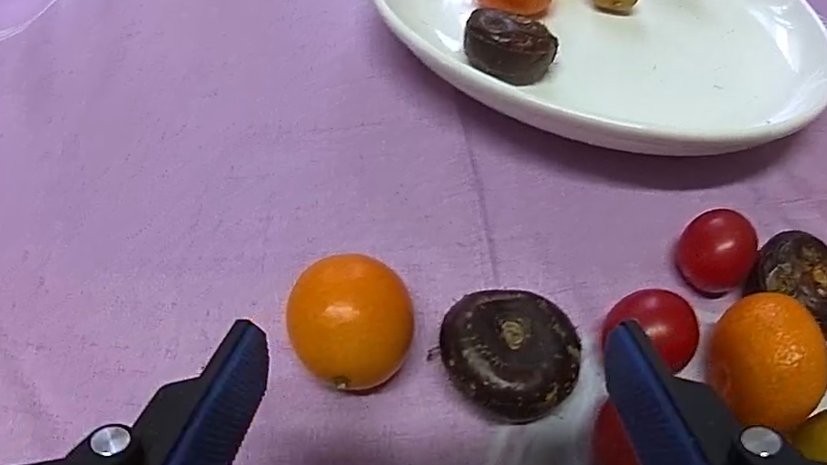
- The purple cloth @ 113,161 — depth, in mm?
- 217mm
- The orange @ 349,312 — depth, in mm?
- 145mm
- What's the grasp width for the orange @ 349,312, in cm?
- 3.6cm
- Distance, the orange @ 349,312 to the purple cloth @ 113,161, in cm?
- 14.6cm
